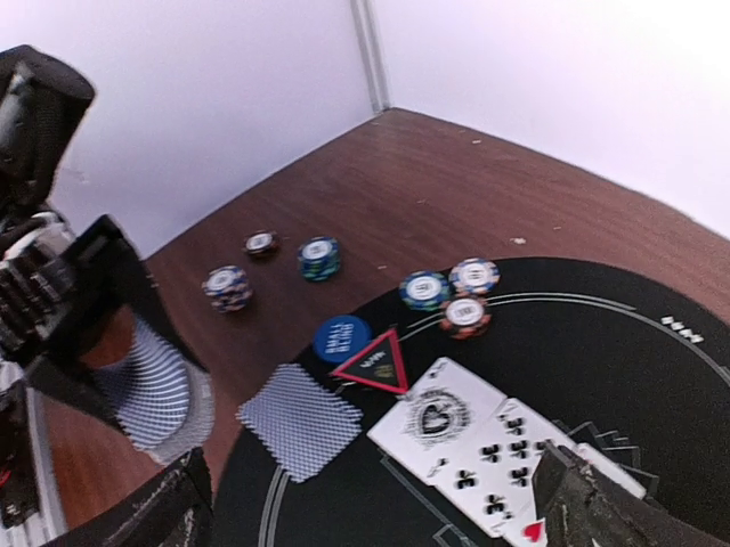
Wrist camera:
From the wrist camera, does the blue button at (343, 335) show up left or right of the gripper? left
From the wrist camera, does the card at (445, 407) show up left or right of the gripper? right
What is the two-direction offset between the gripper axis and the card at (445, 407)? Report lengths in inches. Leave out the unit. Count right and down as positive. (2.1, 4.4)
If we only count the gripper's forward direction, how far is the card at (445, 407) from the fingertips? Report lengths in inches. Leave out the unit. 5.6
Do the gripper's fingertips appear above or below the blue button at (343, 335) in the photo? below
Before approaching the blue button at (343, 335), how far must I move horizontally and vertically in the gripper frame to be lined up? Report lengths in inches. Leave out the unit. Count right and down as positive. (-1.0, 3.7)
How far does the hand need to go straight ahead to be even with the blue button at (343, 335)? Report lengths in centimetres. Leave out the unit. 21.4
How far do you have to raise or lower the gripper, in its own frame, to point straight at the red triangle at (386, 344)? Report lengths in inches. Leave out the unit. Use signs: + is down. 3.5
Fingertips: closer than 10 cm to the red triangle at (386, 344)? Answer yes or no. no
